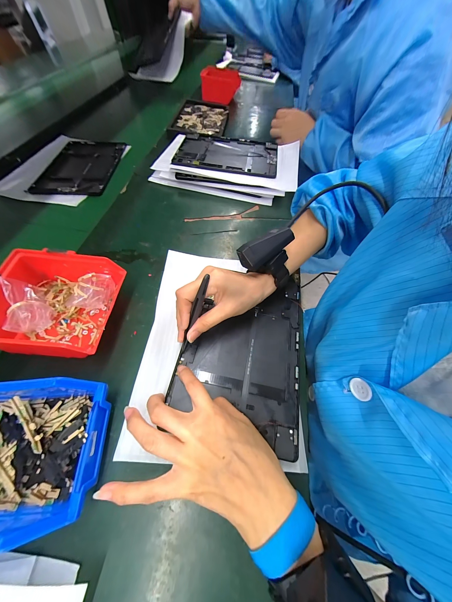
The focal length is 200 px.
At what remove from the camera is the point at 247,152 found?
499mm

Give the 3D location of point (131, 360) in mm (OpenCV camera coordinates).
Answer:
(-121, 76, 260)

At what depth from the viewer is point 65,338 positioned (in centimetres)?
26.7

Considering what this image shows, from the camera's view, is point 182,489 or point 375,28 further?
point 375,28

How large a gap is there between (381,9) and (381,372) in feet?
2.022

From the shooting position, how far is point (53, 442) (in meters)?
0.192

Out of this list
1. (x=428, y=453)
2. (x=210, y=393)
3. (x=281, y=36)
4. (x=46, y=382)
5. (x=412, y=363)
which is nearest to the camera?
(x=428, y=453)

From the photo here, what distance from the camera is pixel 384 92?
1.236 ft

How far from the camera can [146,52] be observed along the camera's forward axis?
0.610 m

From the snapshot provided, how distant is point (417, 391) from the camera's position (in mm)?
163

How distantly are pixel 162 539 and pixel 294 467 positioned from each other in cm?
13.9

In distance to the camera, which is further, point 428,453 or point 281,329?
point 281,329

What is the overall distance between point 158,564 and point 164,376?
0.155m

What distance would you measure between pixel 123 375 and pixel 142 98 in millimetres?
1113

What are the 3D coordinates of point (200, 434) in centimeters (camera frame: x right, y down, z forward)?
(-2.3, 11.9, 18.1)

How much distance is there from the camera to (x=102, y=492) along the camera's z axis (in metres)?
0.162

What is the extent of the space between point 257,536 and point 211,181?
534 mm

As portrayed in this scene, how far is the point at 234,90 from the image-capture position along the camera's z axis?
71.1 centimetres

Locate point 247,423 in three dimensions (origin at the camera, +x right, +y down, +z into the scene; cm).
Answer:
(2.2, 12.3, 20.4)

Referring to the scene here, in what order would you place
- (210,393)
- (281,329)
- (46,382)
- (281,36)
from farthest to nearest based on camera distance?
(281,36), (281,329), (210,393), (46,382)

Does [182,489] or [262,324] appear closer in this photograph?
[182,489]

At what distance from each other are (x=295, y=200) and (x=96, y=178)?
46.1 cm

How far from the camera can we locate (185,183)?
45.5cm
